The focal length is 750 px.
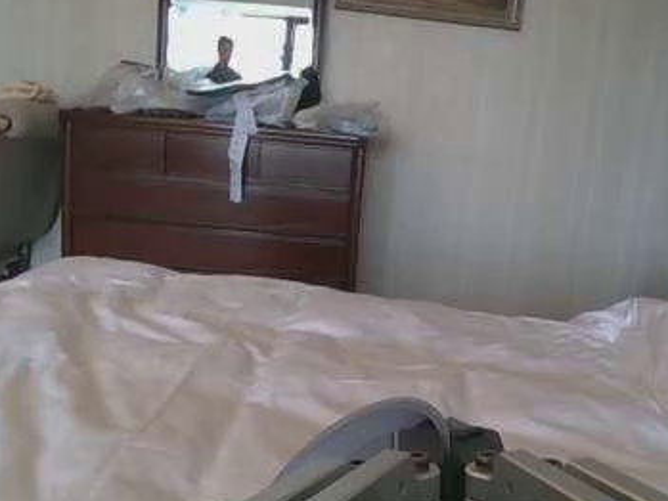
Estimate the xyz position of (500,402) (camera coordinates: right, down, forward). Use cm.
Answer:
(22.2, 20.3, 98.2)

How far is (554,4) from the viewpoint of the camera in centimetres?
322.6

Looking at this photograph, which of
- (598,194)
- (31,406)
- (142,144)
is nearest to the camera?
(31,406)

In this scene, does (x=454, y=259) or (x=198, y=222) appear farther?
(x=454, y=259)

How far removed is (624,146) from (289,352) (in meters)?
2.664

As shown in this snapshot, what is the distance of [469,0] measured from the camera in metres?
3.240

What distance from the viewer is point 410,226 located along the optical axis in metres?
3.436

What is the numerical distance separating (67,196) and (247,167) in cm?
71.4

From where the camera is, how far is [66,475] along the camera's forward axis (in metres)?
0.701

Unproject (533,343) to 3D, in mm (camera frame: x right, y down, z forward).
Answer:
(359, 167, 1323)

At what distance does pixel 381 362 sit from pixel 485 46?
2.498m

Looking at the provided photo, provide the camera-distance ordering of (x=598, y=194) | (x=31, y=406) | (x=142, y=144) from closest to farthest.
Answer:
(x=31, y=406), (x=142, y=144), (x=598, y=194)

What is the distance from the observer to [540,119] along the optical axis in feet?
10.878

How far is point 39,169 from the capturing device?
3.147m

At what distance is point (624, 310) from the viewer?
4.819ft

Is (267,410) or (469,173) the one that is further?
(469,173)

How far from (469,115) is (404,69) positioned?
353mm

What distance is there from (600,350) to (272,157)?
1841 mm

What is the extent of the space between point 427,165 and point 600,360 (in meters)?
2.223

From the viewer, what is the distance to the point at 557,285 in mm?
3436

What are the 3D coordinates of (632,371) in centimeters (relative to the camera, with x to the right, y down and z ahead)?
(48.7, 19.8, 118.0)

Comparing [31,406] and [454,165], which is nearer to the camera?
[31,406]

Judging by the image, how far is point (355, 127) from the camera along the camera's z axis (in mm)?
2899
